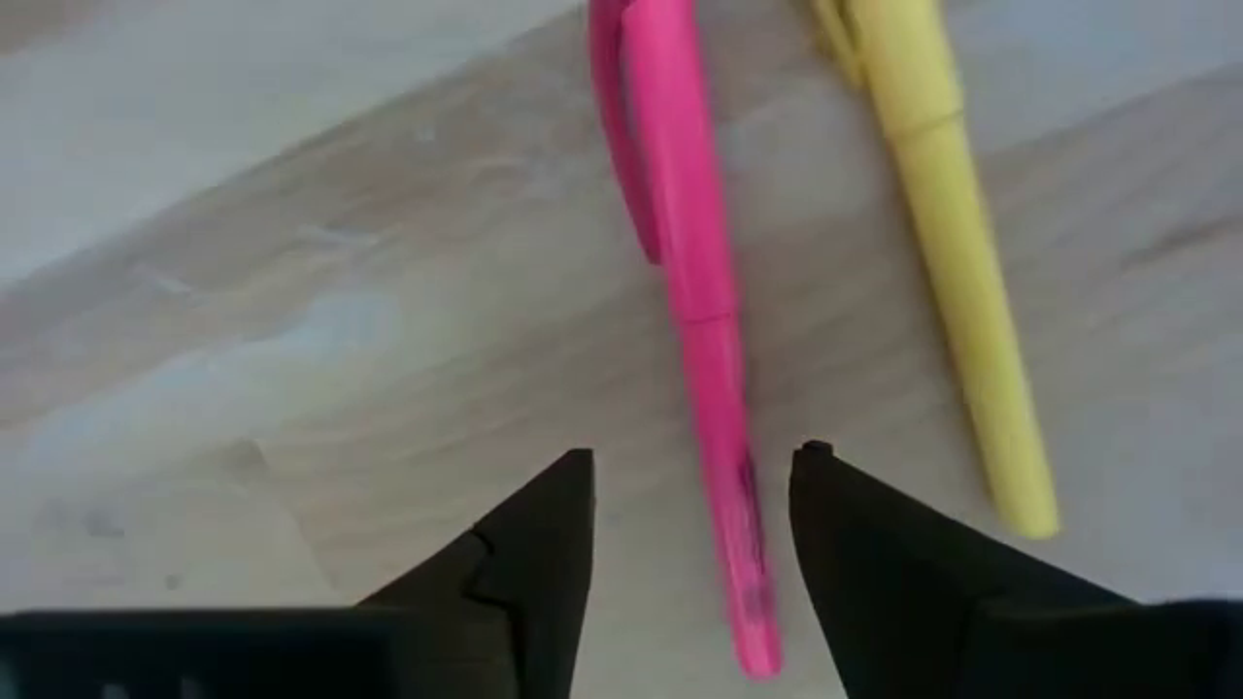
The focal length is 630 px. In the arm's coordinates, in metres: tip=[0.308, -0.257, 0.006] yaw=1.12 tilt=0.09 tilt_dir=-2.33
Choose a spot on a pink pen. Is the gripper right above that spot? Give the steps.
Pink pen: pixel (684, 292)
Where the gripper would land: (685, 424)
Error right in the picture ≈ -0.001 m
Error up in the picture ≈ 0.026 m
Picture right, in the arm's axes = (cos(yaw), sin(yaw)) = (cos(1.12), sin(1.12)) = (0.436, 0.900)
Picture up, in the arm's axes = (-sin(yaw), cos(yaw)) = (-0.900, 0.436)
Move = error right × picture right + error up × picture up = -0.001 × (0.436, 0.900) + 0.026 × (-0.900, 0.436) = (-0.024, 0.010) m
Goal = tip + move = (0.308, -0.257) + (-0.024, 0.010) = (0.284, -0.247) m
Distance to move = √((-0.024)² + 0.010²) = 0.026 m
Lined up (within 0.02 m)? 0.026 ≥ 0.02, so no
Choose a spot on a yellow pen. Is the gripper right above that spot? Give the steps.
Yellow pen: pixel (952, 255)
Where the gripper would land: (685, 424)
Error right in the picture ≈ 0.047 m
Error up in the picture ≈ 0.034 m
Picture right, in the arm's axes = (cos(yaw), sin(yaw)) = (cos(1.12), sin(1.12)) = (0.436, 0.900)
Picture up, in the arm's axes = (-sin(yaw), cos(yaw)) = (-0.900, 0.436)
Move = error right × picture right + error up × picture up = 0.047 × (0.436, 0.900) + 0.034 × (-0.900, 0.436) = (-0.010, 0.057) m
Goal = tip + move = (0.308, -0.257) + (-0.010, 0.057) = (0.298, -0.200) m
Distance to move = √((-0.010)² + 0.057²) = 0.058 m
Lined up (within 0.02 m)? 0.058 ≥ 0.02, so no
